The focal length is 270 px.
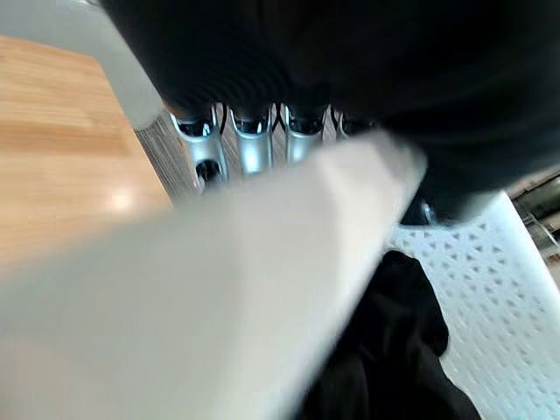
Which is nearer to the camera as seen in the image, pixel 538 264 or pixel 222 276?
pixel 222 276

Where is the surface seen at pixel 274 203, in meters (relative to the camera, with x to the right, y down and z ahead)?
(-0.003, -0.005, 0.062)

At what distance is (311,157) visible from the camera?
0.067 metres

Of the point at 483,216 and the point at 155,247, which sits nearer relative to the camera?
the point at 155,247

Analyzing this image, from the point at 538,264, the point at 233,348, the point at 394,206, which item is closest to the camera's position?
the point at 233,348

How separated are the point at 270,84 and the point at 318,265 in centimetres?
3.8

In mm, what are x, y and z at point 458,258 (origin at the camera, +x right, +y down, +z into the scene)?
(136, 26, 219)

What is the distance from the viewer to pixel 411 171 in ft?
0.225

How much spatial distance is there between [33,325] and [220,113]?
0.082 meters

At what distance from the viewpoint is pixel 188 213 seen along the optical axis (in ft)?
0.218

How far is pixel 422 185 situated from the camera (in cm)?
7.3

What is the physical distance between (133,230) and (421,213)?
0.086 m

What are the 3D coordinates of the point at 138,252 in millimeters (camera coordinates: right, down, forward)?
(-32, 6, 59)

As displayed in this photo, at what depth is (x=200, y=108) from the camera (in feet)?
0.229

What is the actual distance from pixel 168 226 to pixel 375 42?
54 mm

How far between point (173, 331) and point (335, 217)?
4.1 centimetres

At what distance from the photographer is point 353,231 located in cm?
6.5

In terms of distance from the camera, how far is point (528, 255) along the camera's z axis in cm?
18.8

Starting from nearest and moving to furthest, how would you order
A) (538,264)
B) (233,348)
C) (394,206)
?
1. (233,348)
2. (394,206)
3. (538,264)

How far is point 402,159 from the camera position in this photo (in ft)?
0.220

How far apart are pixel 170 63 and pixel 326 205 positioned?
0.042 m

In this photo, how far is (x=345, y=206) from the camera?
0.065 meters
